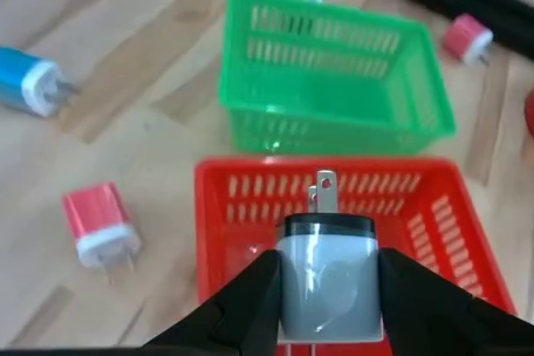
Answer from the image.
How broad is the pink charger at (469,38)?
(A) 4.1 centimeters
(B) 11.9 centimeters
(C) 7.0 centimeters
A

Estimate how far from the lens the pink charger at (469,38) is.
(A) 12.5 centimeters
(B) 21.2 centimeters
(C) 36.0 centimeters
C

